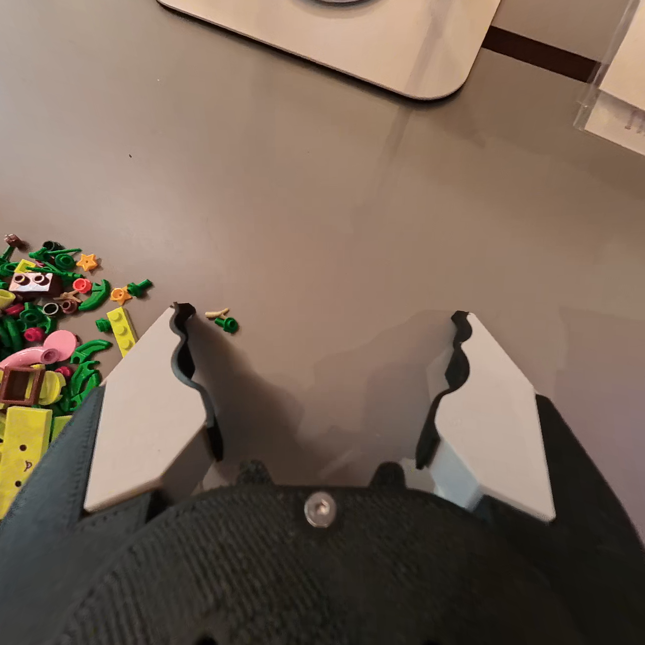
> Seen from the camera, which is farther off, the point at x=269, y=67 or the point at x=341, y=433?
the point at x=269, y=67
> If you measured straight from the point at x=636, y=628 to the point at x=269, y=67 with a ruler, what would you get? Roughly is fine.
approximately 26 centimetres
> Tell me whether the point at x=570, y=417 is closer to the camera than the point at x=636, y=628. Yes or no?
no
